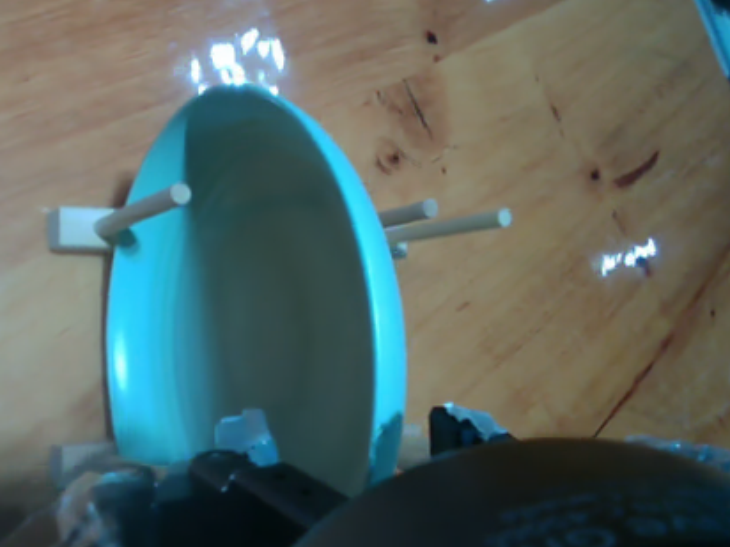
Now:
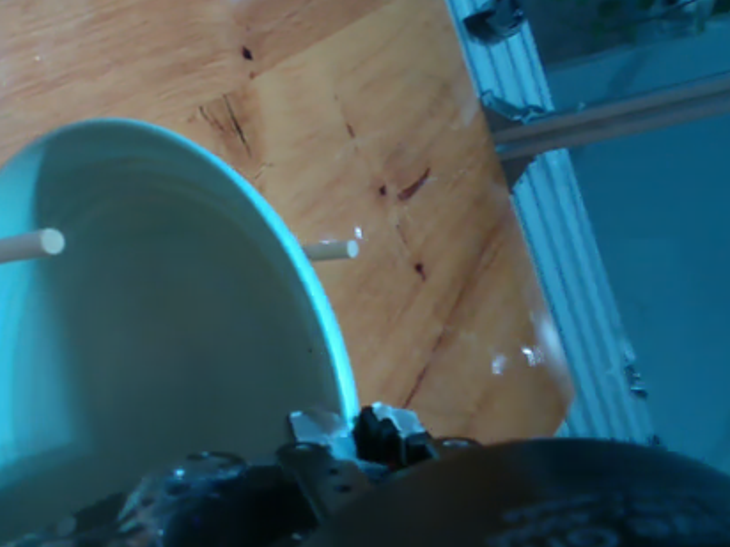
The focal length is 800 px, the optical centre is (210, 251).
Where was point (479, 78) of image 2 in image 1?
[728, 55]
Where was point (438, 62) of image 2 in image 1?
[672, 39]
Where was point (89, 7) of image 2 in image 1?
[268, 5]
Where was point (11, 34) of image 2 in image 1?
[194, 33]
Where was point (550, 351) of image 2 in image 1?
out of view
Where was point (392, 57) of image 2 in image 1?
[610, 35]
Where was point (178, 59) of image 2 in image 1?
[356, 47]
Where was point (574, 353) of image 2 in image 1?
out of view
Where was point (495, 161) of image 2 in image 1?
out of view
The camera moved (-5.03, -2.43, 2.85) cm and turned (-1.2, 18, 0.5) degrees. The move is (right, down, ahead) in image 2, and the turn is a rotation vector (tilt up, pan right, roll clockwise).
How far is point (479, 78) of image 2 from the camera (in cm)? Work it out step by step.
Match in image 1: (728, 55)
Lens distortion: small
Corrected for the turn = (728, 55) rotated by (1.2, -18, -0.5) degrees = (423, 61)
Shift in x = 423 - 479 = -56 px
Pixels from centre = 423 - 210 = 213 px
Depth = (focal length * move right - pixels from centre * move ahead) / shift = (800 * (-5.03) - 213 * 2.85) / (-56) = (-4024 - 607.05) / (-56) = -4631.05 / (-56) = 82.7 cm
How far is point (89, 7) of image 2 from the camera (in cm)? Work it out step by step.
Match in image 1: (268, 5)
Lens distortion: small
Corrected for the turn = (268, 5) rotated by (1.2, -18, -0.5) degrees = (10, -20)
Shift in x = 10 - 89 = -79 px
Pixels from centre = 10 - 210 = -200 px
Depth = (focal length * move right - pixels from centre * move ahead) / shift = (800 * (-5.03) - (-200) * 2.85) / (-79) = (-4024 - (-570)) / (-79) = -3454 / (-79) = 43.7 cm
